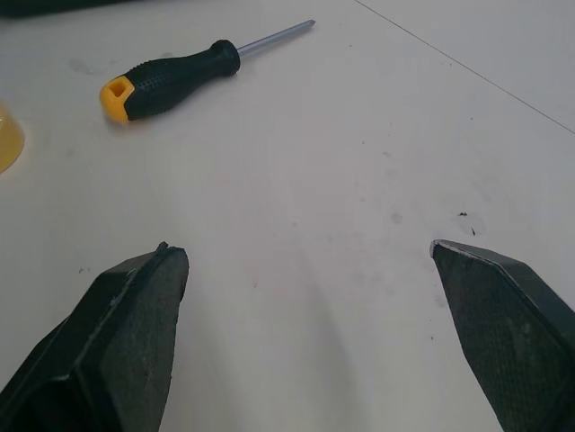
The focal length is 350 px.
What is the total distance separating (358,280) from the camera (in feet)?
0.61

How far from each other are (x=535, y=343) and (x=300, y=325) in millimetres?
118

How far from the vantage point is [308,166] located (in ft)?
0.70

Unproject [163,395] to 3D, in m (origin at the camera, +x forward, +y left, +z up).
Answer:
(0.074, 0.027, -0.038)

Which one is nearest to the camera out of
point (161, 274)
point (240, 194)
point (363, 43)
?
point (161, 274)

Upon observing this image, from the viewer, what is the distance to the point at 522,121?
260 mm

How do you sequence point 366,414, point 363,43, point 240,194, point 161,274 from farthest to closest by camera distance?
point 363,43 > point 240,194 > point 366,414 > point 161,274

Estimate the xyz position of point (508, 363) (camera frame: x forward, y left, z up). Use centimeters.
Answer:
(6.8, -4.3, -2.8)

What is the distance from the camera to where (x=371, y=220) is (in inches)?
7.99

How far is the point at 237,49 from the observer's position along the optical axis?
0.24 metres

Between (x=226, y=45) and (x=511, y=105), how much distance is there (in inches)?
8.43

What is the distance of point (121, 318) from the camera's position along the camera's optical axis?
0.06 metres

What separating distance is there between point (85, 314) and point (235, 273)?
115 millimetres

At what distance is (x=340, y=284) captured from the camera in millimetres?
182

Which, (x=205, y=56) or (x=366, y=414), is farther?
(x=205, y=56)

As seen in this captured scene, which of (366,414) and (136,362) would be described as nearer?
(136,362)

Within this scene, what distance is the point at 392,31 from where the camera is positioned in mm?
282

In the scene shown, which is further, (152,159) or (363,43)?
(363,43)

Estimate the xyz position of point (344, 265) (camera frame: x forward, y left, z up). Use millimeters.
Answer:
(187, -29, -26)

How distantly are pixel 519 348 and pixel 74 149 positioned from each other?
8.62 inches

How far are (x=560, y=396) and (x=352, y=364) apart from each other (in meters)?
0.11

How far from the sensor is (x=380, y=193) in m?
0.21

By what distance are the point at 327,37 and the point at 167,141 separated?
0.15 meters
